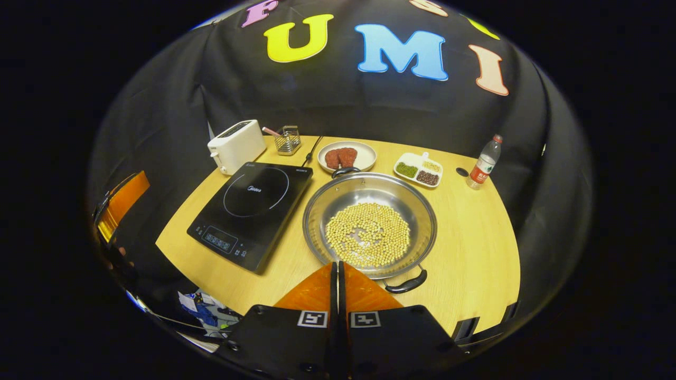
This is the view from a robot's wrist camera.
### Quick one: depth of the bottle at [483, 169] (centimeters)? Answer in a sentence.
The camera is separated from the bottle at [483, 169] by 39.9 centimeters.

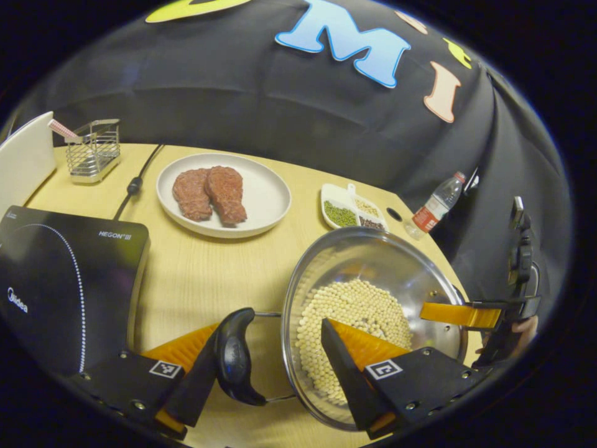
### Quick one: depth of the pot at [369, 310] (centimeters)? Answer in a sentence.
The camera is separated from the pot at [369, 310] by 23.6 centimeters.

